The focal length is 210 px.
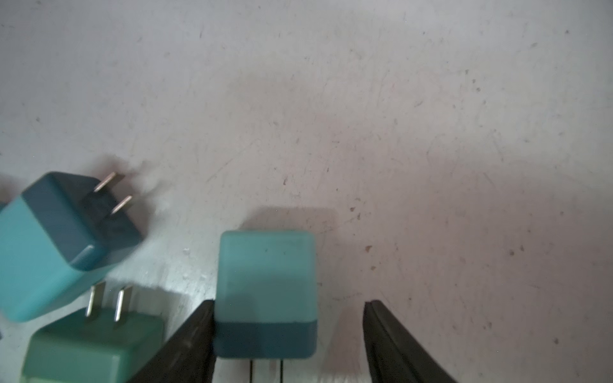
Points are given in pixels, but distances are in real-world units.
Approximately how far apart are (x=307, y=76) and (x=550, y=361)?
0.603ft

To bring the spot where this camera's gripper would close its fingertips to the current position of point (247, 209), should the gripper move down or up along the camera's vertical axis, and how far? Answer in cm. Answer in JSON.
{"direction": "up", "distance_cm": 4.2}

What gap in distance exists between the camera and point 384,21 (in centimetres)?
12.2

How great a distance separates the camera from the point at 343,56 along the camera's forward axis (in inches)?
4.68

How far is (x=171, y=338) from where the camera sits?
75 millimetres

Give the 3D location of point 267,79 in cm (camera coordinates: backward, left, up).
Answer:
(-11.6, 1.6, 5.6)

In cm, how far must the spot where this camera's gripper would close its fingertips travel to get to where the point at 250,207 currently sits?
5.2

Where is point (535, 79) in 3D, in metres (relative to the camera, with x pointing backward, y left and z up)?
(-0.121, -0.134, 0.059)

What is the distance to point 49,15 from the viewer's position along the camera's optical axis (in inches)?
4.58

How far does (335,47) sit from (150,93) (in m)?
0.103

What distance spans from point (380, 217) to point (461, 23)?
11.5cm

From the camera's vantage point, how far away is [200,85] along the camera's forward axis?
0.377 feet

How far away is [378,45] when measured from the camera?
0.120 metres

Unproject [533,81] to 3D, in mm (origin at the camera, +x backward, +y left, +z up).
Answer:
(-121, -133, 58)

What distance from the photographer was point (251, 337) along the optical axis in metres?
0.078

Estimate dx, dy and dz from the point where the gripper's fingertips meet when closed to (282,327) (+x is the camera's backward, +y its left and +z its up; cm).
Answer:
(1.7, 0.6, 0.4)

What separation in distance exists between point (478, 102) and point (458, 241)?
72 mm

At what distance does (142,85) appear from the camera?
114mm

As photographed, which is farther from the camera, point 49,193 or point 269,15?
point 269,15

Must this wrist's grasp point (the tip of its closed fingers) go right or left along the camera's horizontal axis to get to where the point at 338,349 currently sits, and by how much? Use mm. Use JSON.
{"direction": "right", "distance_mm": 19}

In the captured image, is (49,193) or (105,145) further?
(105,145)

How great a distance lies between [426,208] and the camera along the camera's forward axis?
0.369 ft

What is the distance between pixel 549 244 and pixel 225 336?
0.163 metres

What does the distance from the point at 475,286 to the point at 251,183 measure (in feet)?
0.411

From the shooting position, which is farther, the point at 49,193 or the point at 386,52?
the point at 386,52
